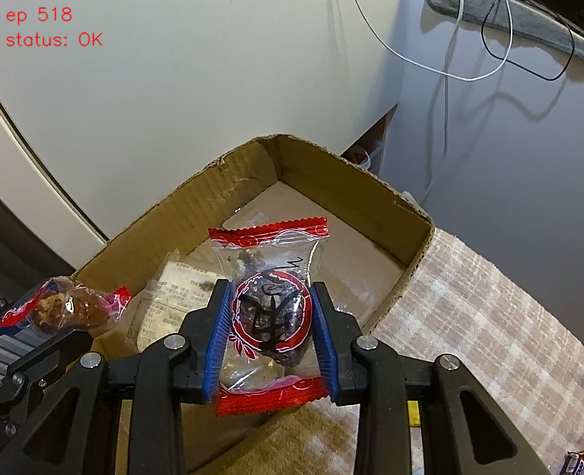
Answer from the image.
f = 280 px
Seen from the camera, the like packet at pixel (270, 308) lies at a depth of 10.2 centimeters.
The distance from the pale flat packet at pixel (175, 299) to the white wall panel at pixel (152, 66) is 17.9 centimeters.
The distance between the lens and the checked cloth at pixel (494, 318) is 18.6 centimeters.
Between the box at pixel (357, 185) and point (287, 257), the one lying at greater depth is the box at pixel (357, 185).
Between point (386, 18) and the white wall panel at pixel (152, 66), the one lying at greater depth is point (386, 18).
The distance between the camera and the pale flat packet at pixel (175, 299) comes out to 18.4 centimeters.
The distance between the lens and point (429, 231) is 17.1 centimeters.
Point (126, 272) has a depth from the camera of 20.4 centimeters.
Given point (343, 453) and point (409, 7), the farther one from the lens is point (409, 7).
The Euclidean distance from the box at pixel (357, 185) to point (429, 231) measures 6.8 centimeters.
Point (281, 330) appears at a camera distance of 10.1 centimeters.
